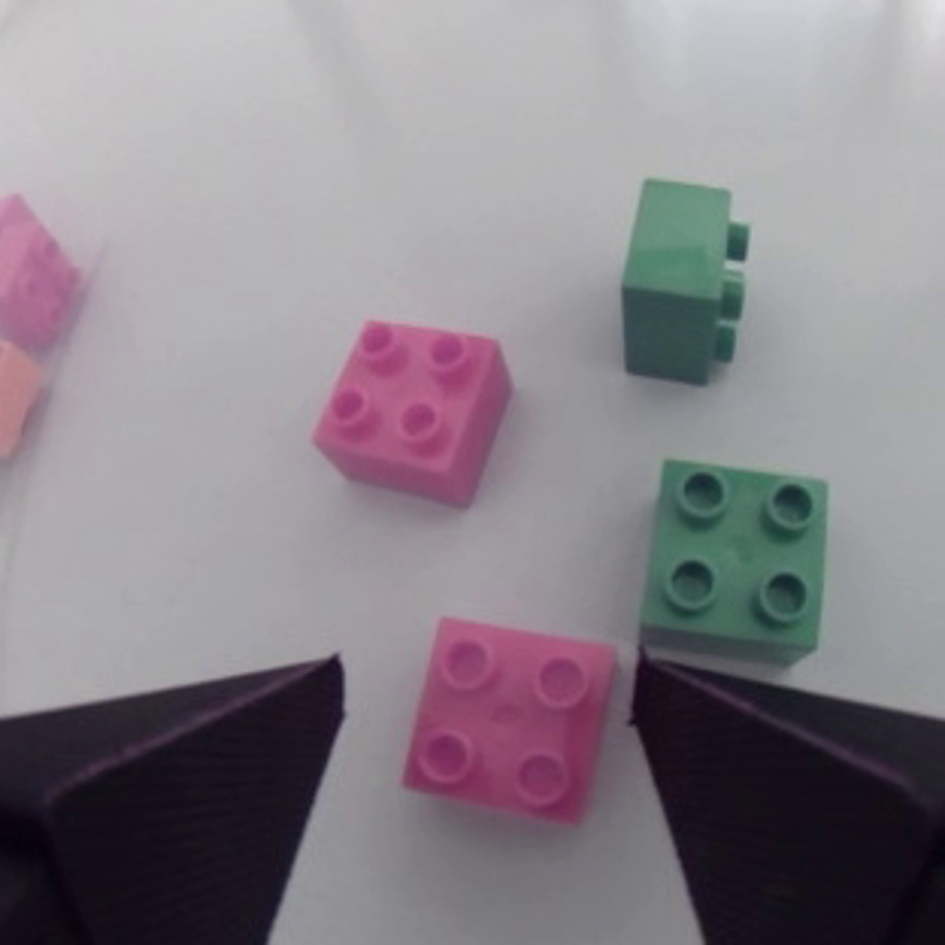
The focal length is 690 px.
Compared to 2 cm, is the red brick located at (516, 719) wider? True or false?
True.
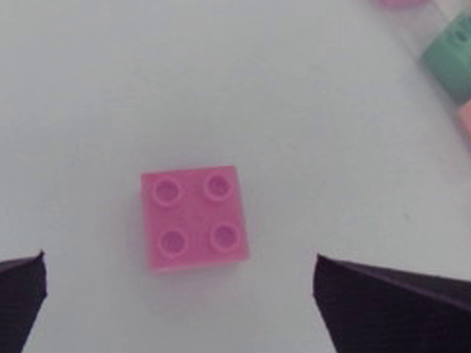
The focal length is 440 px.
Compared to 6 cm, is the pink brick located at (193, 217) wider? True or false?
False.
